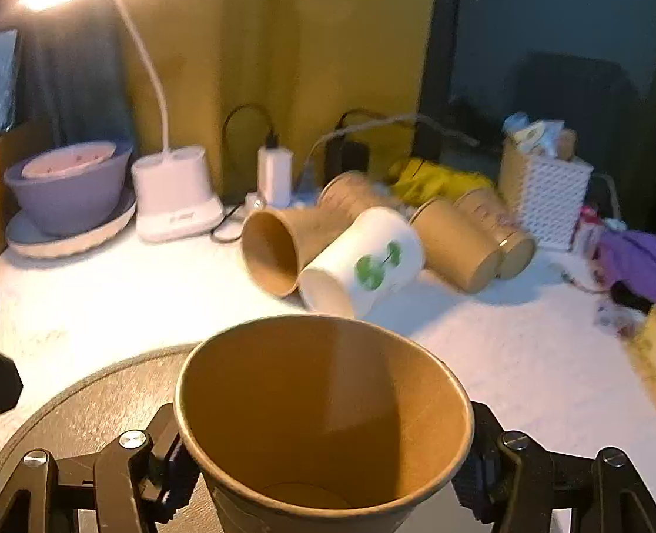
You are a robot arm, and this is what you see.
Prompt: Locate a brown paper cup with one point.
Response: 317,482

